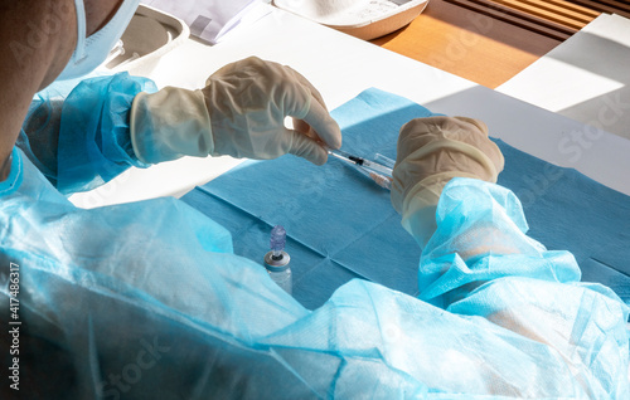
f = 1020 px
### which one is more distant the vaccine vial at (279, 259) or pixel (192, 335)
The vaccine vial at (279, 259)

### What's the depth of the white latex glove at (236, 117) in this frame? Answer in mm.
911 mm

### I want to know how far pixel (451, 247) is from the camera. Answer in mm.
795 mm

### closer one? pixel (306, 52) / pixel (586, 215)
Pixel (586, 215)

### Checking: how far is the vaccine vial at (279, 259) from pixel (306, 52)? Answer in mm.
412 mm

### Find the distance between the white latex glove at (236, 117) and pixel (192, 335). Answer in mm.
305 mm

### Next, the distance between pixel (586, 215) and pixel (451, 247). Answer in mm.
301 mm

